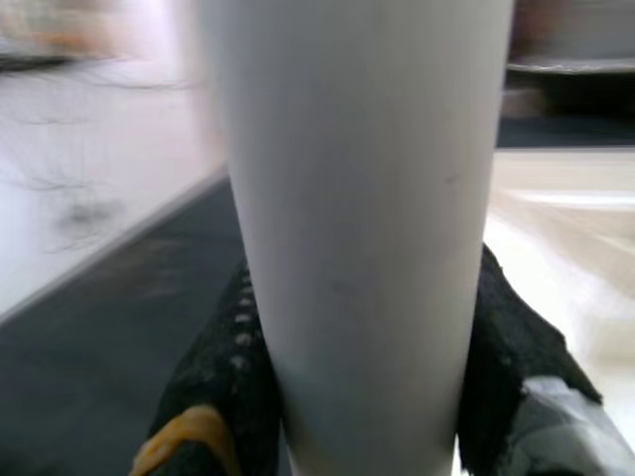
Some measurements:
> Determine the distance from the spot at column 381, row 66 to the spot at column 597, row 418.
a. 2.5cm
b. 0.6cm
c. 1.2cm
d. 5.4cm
d
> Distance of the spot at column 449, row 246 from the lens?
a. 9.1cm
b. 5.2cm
b
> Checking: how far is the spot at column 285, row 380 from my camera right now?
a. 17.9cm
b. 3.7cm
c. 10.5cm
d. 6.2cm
d
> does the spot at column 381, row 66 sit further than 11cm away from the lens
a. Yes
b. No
b
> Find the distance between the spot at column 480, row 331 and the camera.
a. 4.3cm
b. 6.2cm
b
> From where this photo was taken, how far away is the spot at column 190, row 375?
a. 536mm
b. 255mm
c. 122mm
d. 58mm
d
